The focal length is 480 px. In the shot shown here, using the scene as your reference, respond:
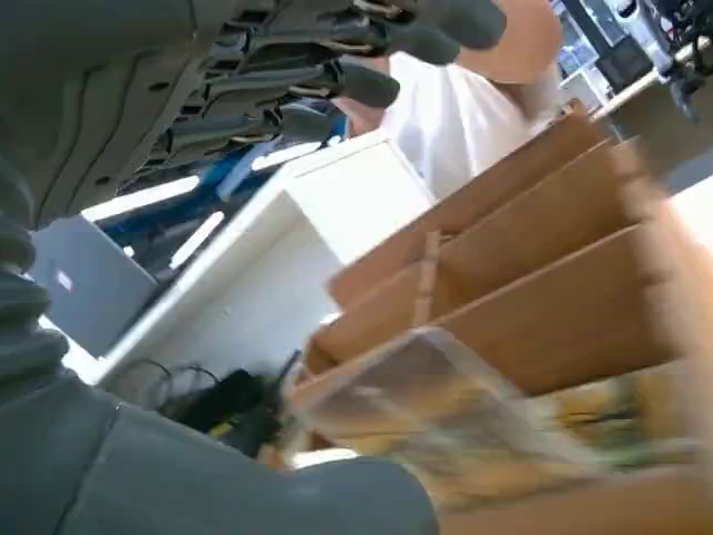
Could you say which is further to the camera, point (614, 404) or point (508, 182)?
point (508, 182)

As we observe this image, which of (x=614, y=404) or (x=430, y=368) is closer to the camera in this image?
(x=430, y=368)

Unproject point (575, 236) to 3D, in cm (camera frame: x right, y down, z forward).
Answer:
(9.0, -1.3, 19.0)

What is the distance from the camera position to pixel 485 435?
97 millimetres

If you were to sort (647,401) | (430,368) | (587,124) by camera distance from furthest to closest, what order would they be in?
(587,124)
(647,401)
(430,368)

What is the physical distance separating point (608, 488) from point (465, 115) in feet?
2.45

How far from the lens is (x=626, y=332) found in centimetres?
14.7

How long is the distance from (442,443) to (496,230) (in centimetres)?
12.5

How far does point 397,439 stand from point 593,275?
8.2 centimetres

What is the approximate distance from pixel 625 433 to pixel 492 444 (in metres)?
0.07

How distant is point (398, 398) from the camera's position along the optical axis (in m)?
0.10

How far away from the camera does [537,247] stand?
0.20 meters

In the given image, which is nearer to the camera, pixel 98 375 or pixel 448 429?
pixel 448 429

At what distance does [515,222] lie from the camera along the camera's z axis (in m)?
0.20

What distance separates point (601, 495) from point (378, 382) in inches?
2.03

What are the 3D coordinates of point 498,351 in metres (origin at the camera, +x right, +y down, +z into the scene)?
(0.053, 0.031, 0.173)

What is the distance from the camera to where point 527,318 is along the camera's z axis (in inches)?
6.34

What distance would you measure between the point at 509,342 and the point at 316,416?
0.09 meters

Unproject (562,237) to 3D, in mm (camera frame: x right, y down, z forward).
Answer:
(86, -12, 194)

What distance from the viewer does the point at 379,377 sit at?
9.7cm

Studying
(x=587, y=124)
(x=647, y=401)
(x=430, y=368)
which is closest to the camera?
(x=430, y=368)

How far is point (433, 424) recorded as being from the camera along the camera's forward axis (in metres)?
0.10

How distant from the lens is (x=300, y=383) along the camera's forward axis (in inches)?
10.77
